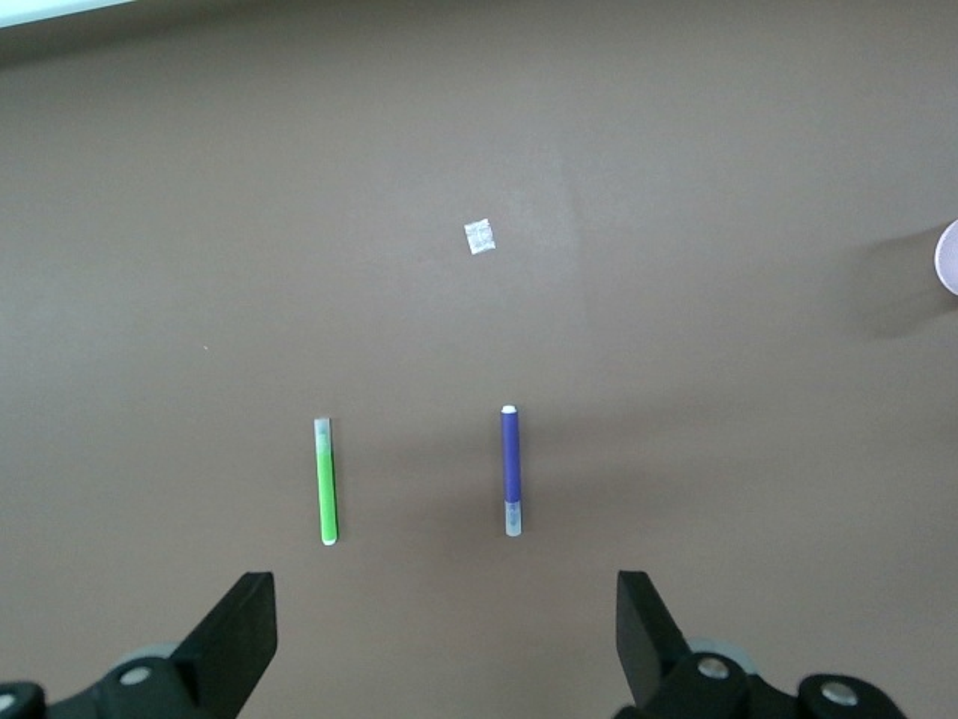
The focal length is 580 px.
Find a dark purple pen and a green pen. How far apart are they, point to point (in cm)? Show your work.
Dark purple pen: pixel (509, 474), depth ≈ 58.2 cm
Green pen: pixel (328, 480), depth ≈ 59.5 cm
Offset across the image ≈ 18.6 cm
Depth offset = 59.5 - 58.2 = 1.3 cm
Straight-line distance = sqrt(offset across the image^2 + depth offset^2) = sqrt(18.6^2 + 1.3^2) = 18.6 cm
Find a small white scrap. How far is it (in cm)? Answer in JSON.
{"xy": [479, 235], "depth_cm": 56.5}
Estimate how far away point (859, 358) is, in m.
0.552
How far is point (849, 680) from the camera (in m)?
0.098
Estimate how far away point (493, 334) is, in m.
0.574
